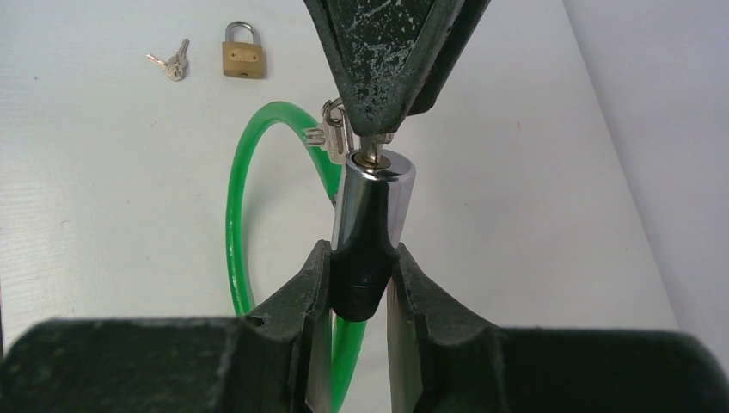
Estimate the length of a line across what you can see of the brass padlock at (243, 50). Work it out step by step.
Physical size ≈ 3.6 cm
Opposite edges: (223, 50), (262, 50)
Size in pixels = 262 − 223 = 39 px
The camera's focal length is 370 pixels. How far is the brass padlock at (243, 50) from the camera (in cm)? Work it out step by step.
Distance from the camera = focal length × physical size / size in pixels = 370 × 3.6 / 39 = 34.2 cm
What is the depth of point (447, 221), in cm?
40.3
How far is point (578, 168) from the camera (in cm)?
50.1
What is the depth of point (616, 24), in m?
0.523
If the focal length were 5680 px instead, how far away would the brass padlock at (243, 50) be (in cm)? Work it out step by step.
Distance from the camera = focal length × physical size / size in pixels = 5680 × 3.6 / 39 = 524.3 cm
